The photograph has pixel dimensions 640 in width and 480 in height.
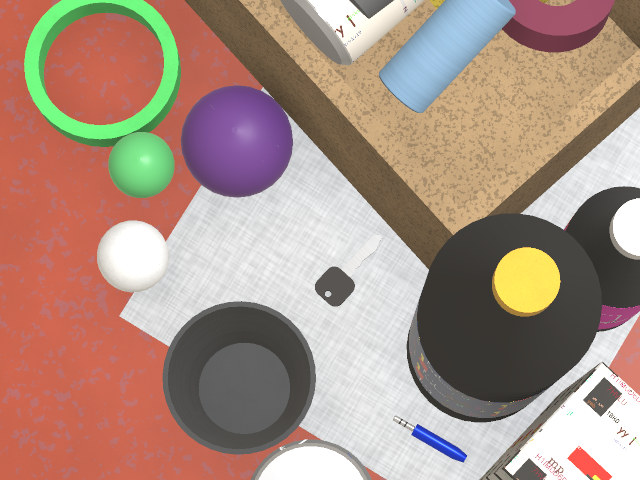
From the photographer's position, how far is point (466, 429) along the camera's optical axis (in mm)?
1261

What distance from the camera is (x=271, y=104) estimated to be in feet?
4.07

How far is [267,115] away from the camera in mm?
1231

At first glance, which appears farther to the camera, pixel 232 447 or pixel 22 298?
pixel 22 298

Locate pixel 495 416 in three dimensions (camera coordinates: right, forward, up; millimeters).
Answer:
(101, 1213, -101)

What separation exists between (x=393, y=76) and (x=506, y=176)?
0.283 ft

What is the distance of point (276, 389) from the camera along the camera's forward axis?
49.67 inches

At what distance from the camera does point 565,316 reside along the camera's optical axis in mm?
1001

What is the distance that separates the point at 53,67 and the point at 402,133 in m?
0.22

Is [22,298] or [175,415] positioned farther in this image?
[22,298]

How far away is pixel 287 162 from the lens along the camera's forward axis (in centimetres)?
124.8

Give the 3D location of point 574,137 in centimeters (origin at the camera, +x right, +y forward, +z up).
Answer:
(13.4, 111.5, 5.4)

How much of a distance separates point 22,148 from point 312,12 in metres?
0.20

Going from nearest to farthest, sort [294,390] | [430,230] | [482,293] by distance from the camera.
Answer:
[482,293], [430,230], [294,390]

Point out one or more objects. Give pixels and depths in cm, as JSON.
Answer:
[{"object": "bottle", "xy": [502, 316], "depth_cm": 98.6}]

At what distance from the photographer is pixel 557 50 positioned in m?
1.16

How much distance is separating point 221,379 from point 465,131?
8.32 inches

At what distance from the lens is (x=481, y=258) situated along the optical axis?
3.294ft
